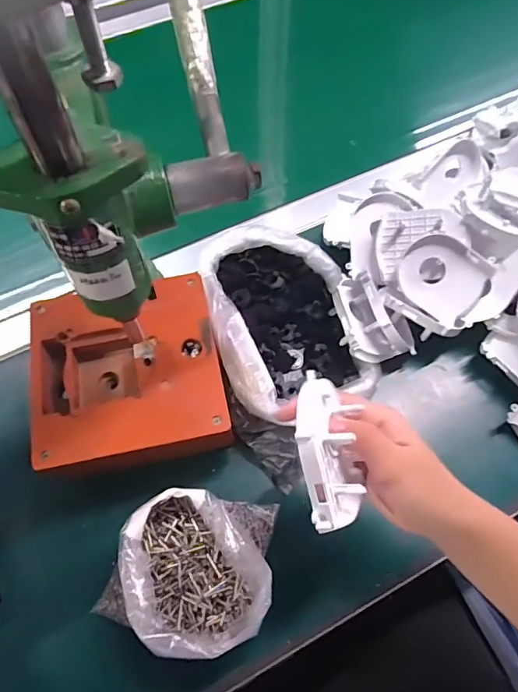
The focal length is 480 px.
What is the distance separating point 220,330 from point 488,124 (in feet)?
1.379

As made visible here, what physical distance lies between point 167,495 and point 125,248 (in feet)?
0.600

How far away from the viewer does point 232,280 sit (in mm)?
470

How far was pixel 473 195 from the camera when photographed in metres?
0.459

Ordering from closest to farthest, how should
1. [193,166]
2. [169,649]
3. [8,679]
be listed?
[193,166] < [169,649] < [8,679]

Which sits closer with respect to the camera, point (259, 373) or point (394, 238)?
point (259, 373)

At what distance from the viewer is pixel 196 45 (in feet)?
0.885

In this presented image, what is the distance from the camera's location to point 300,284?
0.486 m

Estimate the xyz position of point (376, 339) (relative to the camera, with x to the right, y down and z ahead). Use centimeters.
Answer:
(11.1, -0.5, 45.5)

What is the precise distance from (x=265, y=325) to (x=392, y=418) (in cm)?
19.3

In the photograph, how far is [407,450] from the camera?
0.950 feet

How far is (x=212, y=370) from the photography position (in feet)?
1.268

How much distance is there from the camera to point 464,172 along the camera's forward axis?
521 mm

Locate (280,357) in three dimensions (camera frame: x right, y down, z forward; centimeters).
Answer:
(2.1, 1.2, 46.5)

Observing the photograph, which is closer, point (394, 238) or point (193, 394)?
point (193, 394)

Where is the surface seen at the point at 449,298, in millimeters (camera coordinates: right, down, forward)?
(176, -43, 447)

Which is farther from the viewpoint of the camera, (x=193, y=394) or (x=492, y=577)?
(x=193, y=394)

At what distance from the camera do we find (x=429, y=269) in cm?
44.4

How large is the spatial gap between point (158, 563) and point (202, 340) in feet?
0.574

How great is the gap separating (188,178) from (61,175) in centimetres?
7.4

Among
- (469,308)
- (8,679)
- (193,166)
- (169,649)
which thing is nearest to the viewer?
(193,166)

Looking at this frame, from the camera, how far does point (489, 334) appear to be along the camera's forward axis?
1.498ft

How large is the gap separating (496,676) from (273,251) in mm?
511
